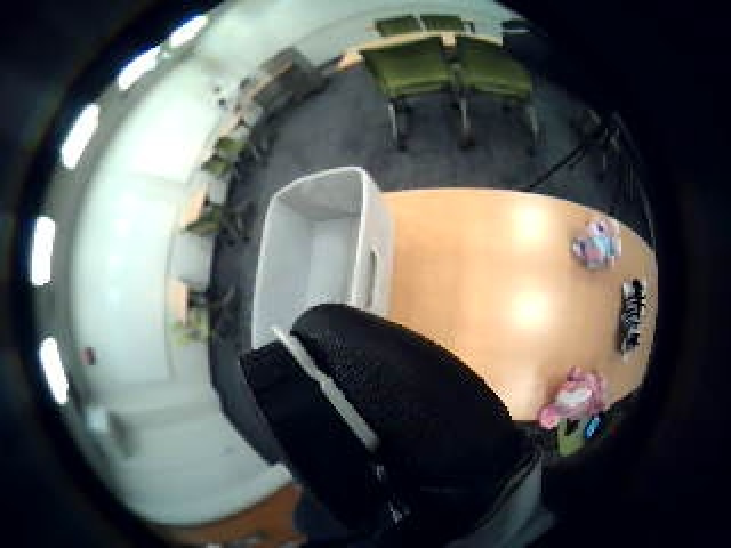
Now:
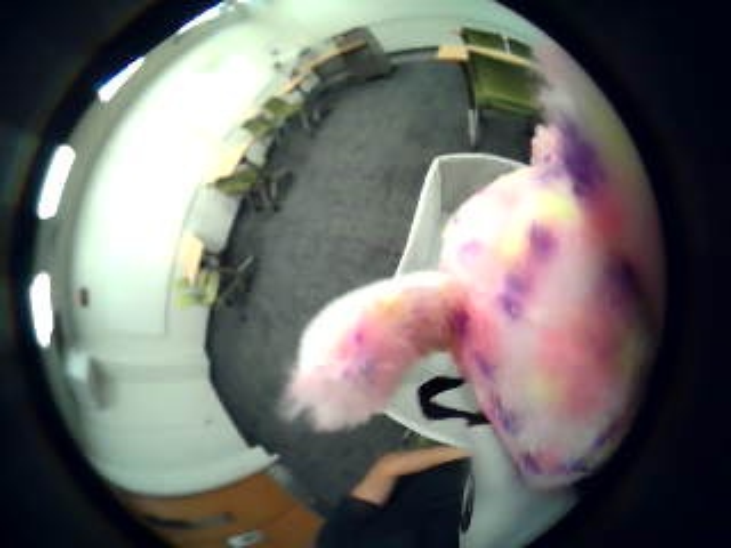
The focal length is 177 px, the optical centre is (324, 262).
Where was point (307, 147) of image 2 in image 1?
[261, 176]
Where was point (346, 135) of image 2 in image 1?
[293, 156]
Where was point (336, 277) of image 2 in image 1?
hidden
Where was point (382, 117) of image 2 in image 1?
[322, 130]
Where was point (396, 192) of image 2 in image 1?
hidden
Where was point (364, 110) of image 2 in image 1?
[305, 128]
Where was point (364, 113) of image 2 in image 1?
[306, 130]
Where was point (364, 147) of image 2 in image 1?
[310, 162]
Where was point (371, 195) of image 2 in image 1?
hidden
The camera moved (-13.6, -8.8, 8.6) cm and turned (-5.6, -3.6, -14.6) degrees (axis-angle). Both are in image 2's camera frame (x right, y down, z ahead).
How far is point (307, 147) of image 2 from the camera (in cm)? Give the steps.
Match in image 1: (261, 176)
Lens distortion: too large to triangulate
Depth by eye ≈ 197.9 cm
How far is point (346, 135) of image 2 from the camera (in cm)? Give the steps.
Match in image 1: (293, 156)
Lens distortion: too large to triangulate
Depth by eye ≈ 168.5 cm
